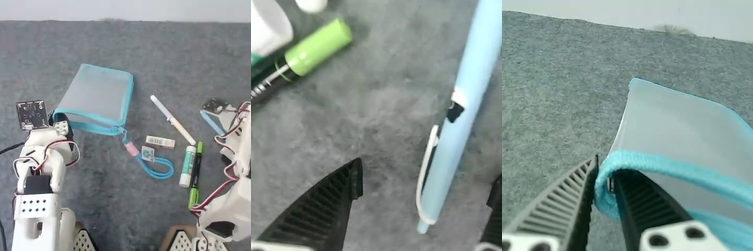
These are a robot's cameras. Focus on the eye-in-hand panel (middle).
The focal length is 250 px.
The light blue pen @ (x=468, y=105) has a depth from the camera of 0.098 metres.
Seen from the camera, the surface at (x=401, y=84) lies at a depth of 0.105 metres.
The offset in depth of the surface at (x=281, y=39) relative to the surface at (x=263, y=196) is -0.051 metres.
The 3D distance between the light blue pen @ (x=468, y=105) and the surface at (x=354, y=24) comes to 0.054 metres.
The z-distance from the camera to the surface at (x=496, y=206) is 0.094 metres.
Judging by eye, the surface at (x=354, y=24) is 0.097 metres from the camera.
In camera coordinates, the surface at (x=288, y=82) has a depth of 0.103 metres.
